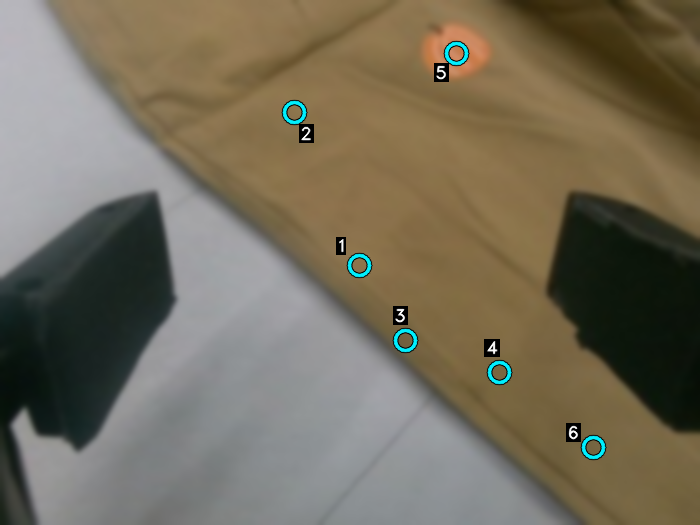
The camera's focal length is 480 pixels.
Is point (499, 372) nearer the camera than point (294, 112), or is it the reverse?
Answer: point (499, 372)
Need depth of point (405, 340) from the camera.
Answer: approximately 13.0 centimeters
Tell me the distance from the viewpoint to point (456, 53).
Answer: approximately 17.2 centimeters
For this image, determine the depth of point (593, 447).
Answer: approximately 12.4 centimeters
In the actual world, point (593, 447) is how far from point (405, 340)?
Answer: approximately 5.4 centimeters
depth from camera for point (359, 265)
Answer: approximately 13.8 centimeters
